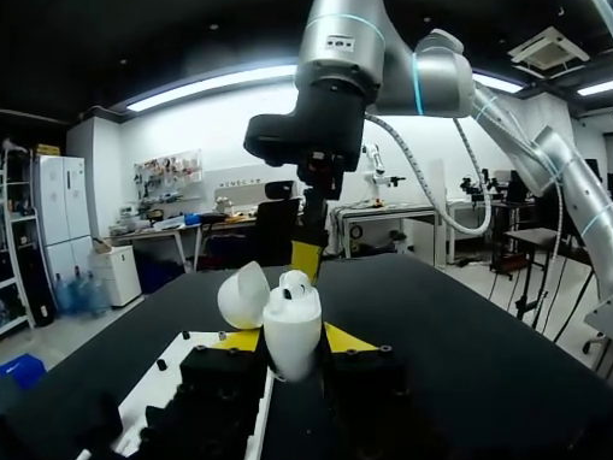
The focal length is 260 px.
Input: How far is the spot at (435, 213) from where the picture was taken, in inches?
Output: 89.6 inches or so.
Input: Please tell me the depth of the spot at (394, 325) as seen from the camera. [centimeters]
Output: The depth is 34.0 centimeters.
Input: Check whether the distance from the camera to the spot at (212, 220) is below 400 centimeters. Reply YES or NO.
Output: YES
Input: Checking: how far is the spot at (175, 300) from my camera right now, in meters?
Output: The depth is 0.493 meters.
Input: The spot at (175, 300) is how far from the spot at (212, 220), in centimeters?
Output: It's about 218.2 centimeters.
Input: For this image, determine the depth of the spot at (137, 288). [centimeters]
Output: I'd say 243.9 centimeters.
